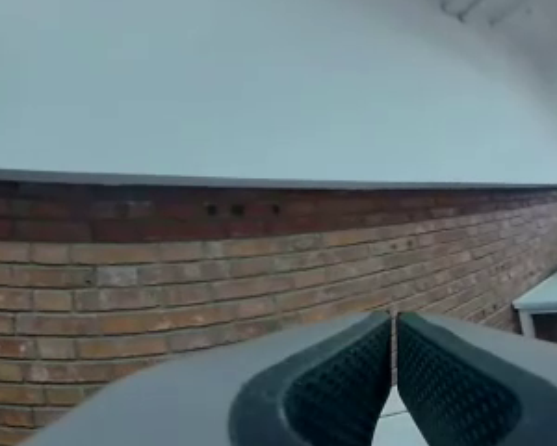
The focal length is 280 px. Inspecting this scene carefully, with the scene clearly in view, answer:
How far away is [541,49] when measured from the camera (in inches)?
70.57

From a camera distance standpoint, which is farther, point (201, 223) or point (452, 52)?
point (452, 52)

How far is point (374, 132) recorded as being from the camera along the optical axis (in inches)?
36.75

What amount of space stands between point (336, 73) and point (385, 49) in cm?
36.8

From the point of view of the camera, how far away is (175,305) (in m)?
0.787

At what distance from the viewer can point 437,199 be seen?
114.0 cm

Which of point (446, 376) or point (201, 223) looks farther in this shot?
point (201, 223)

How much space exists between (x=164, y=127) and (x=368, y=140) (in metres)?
0.638

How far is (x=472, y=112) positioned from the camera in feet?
3.911

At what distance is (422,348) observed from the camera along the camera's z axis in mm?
88

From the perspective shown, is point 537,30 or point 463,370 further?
point 537,30

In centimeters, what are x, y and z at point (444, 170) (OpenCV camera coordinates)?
(68.7, -21.4, 101.9)

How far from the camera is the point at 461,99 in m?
1.178

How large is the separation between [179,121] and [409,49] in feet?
3.707

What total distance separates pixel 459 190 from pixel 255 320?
112.6 cm

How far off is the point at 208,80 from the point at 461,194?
1235 millimetres

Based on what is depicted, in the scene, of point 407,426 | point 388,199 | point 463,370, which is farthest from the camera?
point 388,199

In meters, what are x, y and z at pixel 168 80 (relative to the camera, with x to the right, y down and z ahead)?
(-0.325, -0.370, 0.745)

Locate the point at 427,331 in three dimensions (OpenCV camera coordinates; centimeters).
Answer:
(5.0, 4.1, 8.8)

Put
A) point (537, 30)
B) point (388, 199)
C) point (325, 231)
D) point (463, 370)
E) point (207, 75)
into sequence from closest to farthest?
point (463, 370)
point (207, 75)
point (325, 231)
point (388, 199)
point (537, 30)

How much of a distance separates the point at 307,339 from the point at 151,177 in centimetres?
71.0

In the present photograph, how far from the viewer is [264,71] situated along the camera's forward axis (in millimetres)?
842

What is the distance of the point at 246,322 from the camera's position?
82.8 centimetres
